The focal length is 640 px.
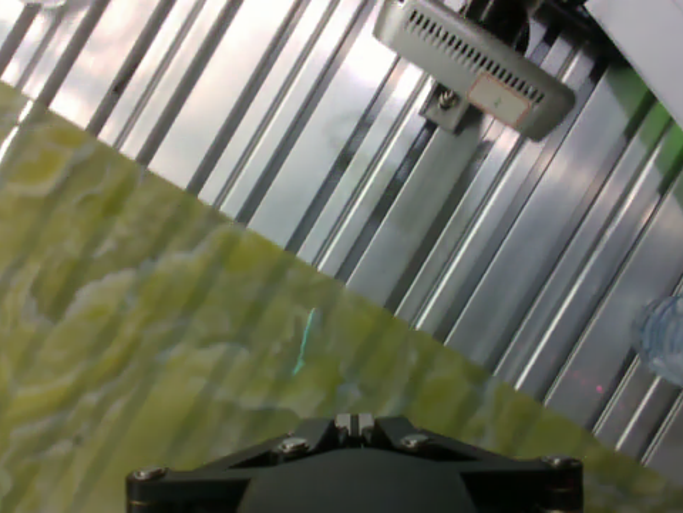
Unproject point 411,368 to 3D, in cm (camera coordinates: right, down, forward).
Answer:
(4.9, 7.7, 44.5)

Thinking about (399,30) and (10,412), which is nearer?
(399,30)

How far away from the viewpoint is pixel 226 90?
0.449m

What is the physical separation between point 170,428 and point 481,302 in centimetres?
23.3

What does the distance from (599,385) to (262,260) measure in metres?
0.249

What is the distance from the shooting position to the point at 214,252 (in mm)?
450

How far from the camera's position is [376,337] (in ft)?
1.462

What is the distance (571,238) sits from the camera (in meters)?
0.440

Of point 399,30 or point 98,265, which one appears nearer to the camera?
point 399,30

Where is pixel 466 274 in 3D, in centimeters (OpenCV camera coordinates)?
(8.7, 1.2, 44.3)

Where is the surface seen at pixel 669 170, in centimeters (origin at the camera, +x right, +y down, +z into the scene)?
(22.6, -5.9, 43.6)

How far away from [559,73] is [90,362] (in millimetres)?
381

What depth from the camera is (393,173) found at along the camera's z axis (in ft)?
1.458

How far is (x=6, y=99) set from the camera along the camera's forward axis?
455 mm

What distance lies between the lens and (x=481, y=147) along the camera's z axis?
1.450 feet

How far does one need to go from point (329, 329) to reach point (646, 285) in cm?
22.1

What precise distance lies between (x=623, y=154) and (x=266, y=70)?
0.254 m

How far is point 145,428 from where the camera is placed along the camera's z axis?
17.89 inches

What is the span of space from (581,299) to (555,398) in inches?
2.76

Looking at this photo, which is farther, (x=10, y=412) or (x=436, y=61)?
(x=10, y=412)

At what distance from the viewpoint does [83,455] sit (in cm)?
45.7
